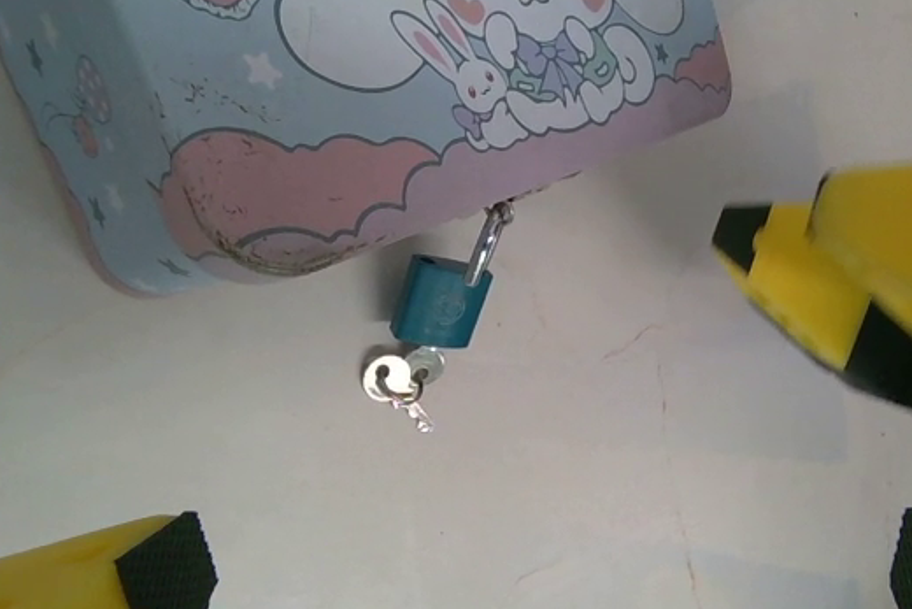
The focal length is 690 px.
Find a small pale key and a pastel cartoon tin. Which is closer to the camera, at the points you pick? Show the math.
Small pale key: at (395, 381), depth ≈ 20.6 cm
Pastel cartoon tin: at (325, 48), depth ≈ 11.8 cm
Compare the depths: 11.8 < 20.6
Closer to the camera: pastel cartoon tin
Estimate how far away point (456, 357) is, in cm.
22.5
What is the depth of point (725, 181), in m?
0.359
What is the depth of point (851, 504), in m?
0.431
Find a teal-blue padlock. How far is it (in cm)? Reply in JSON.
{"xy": [444, 302], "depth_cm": 19.7}
